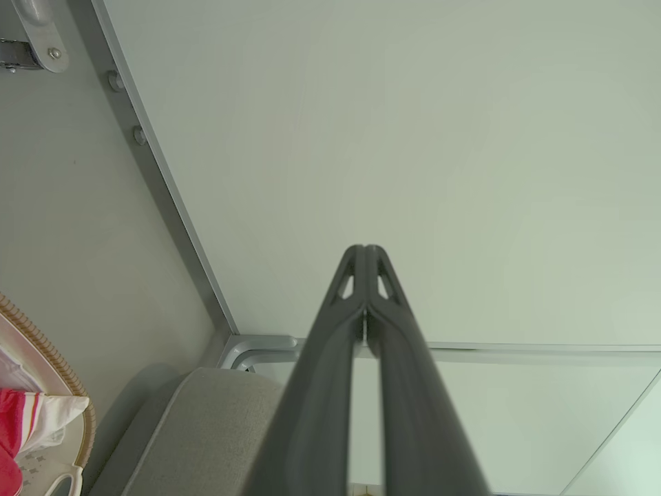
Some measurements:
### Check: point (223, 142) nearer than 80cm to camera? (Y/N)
Y

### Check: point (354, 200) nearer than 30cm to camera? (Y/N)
N

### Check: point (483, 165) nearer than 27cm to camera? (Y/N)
N

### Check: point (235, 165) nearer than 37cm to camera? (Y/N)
N

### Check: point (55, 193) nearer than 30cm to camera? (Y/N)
N

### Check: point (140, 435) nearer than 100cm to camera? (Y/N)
Y

